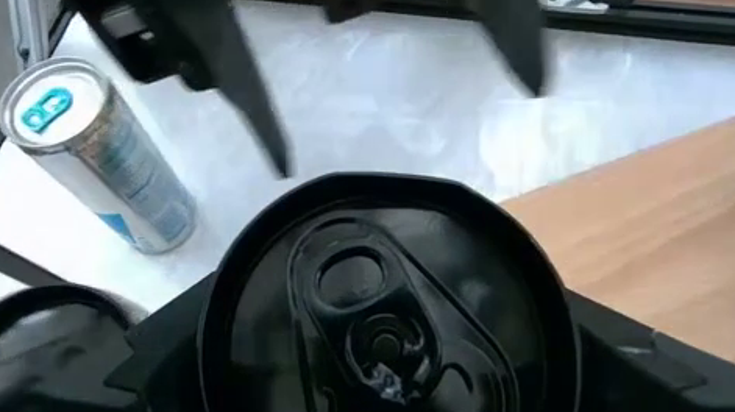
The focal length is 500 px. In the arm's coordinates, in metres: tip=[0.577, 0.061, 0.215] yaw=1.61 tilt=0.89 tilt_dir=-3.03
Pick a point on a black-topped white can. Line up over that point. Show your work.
Black-topped white can: pixel (378, 333)
Spot straight below the gripper: (365, 302)
Offset right in the image ≈ 0.001 m
Offset up in the image ≈ -0.015 m
Image right, in the arm's axes = (cos(yaw), sin(yaw)) = (cos(1.61), sin(1.61)) = (-0.039, 0.999)
Image up, in the arm's axes = (-sin(yaw), cos(yaw)) = (-0.999, -0.039)
Move = offset right × image right + offset up × image up = 0.001 × (-0.039, 0.999) + (-0.015) × (-0.999, -0.039) = (0.015, 0.002) m
Target = tip + move = (0.577, 0.061) + (0.015, 0.002) = (0.592, 0.063) m
Length of the move = √(0.015² + 0.002²) = 0.015 m
Lined up before the move (within 0.02 m)? 0.015 < 0.02, so yes
